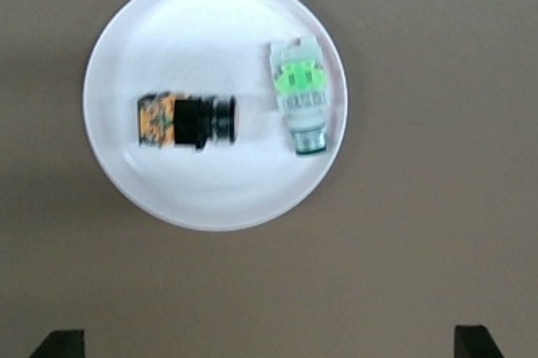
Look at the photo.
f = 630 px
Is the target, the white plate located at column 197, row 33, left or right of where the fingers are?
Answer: left
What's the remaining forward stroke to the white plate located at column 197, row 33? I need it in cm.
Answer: 28.9 centimetres
